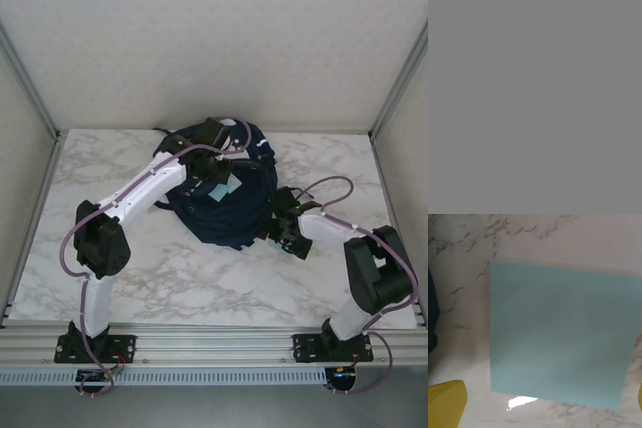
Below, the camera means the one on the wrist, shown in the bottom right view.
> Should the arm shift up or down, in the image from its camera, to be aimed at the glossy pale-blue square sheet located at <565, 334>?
Camera frame says up.
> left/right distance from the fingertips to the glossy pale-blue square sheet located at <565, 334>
7 mm to the right.
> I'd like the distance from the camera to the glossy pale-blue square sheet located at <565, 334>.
Roughly 98 mm from the viewpoint.
